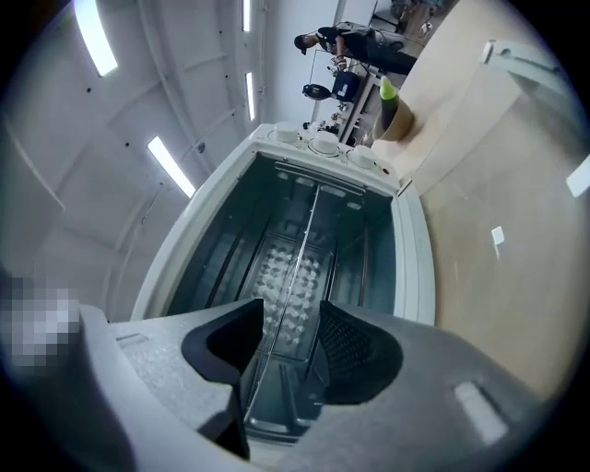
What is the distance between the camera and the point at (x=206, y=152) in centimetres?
272.3
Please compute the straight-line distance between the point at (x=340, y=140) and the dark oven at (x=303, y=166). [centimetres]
141.7
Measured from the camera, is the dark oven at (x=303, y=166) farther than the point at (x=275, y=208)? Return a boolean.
false
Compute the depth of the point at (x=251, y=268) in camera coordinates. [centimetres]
33.8
